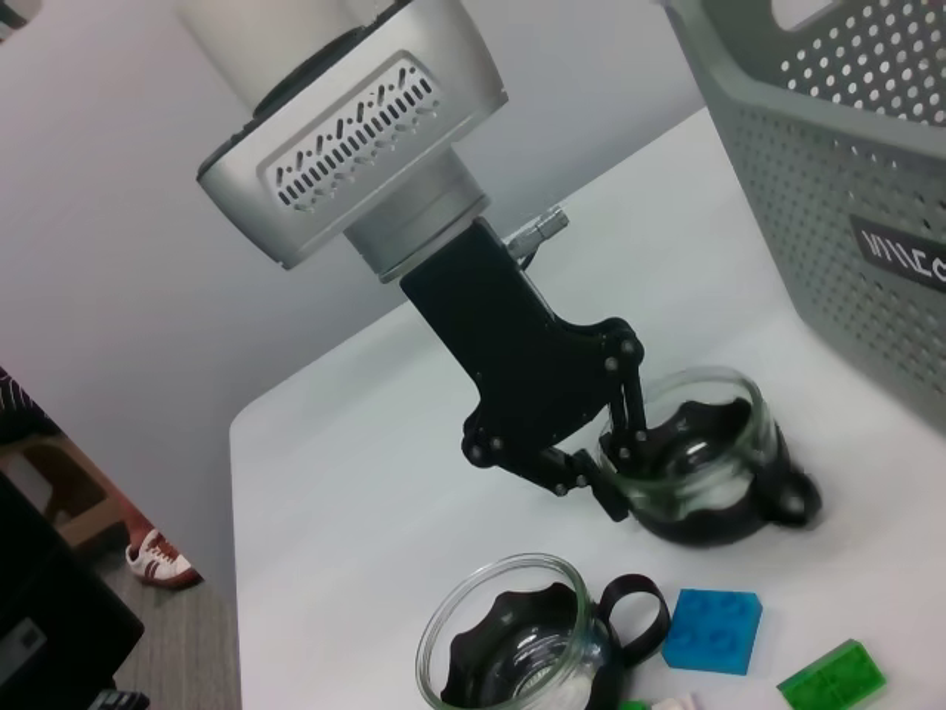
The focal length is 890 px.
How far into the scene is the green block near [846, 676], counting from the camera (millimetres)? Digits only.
305
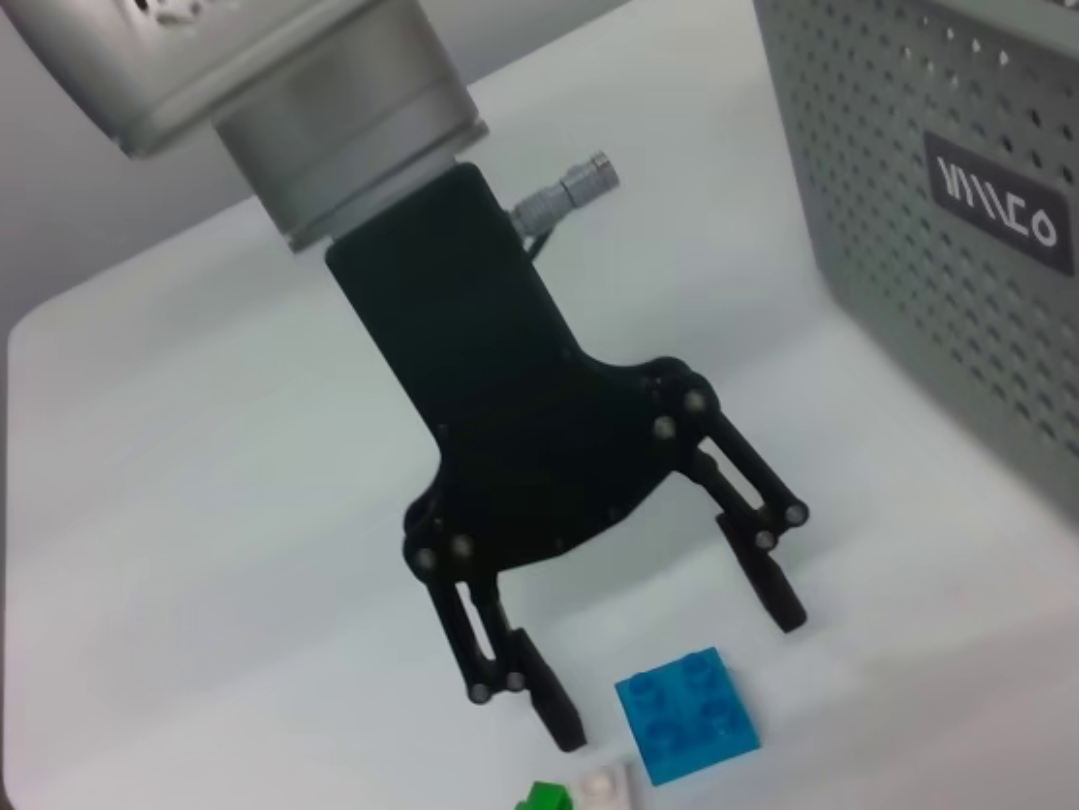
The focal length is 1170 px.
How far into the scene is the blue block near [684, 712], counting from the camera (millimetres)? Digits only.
326
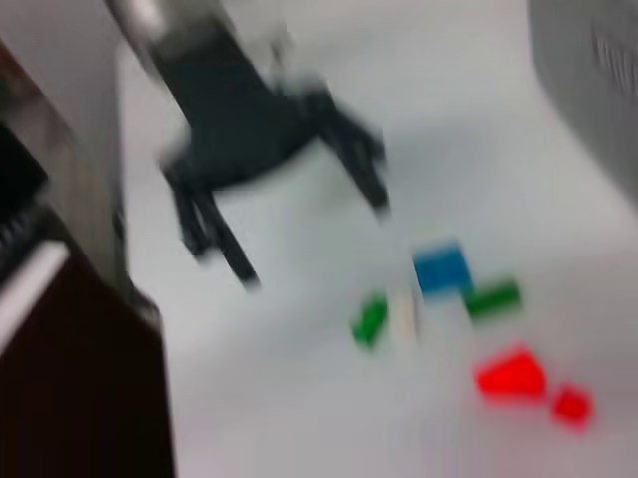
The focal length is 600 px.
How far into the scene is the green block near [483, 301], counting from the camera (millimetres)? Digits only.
355
